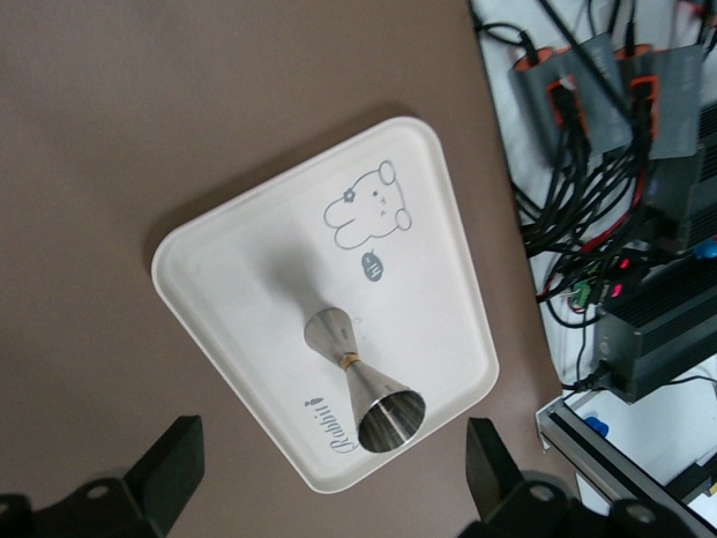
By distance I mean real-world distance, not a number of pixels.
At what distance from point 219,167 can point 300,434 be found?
24.4cm

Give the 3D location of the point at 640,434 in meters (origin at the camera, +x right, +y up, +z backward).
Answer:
(0.425, -0.250, -0.662)

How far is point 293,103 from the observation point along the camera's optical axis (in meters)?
0.29

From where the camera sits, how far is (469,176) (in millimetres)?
361

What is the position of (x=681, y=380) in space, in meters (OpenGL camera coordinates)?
(0.471, -0.162, -0.640)

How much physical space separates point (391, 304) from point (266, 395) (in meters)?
0.13

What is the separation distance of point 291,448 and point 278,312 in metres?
0.14

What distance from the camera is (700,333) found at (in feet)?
1.62

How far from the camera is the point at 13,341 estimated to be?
27.8cm

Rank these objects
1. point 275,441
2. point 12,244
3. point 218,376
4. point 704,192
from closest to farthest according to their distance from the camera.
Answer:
point 12,244
point 218,376
point 275,441
point 704,192

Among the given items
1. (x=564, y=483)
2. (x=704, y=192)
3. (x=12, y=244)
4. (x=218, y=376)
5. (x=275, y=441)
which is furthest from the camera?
(x=564, y=483)

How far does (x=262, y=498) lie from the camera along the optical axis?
415 millimetres

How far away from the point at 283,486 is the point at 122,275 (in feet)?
0.83

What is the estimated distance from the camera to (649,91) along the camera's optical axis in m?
0.35

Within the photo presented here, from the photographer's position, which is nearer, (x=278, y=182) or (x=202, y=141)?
(x=202, y=141)

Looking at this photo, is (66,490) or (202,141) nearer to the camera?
(202,141)

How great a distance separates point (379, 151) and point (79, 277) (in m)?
0.21

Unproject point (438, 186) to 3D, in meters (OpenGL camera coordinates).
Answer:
(0.062, 0.064, -0.350)

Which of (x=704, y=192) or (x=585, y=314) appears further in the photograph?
(x=585, y=314)

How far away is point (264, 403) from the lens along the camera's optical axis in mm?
370

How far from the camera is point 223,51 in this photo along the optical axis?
0.26m

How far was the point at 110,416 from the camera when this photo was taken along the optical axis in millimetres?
323

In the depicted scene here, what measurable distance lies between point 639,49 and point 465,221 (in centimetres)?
19.1
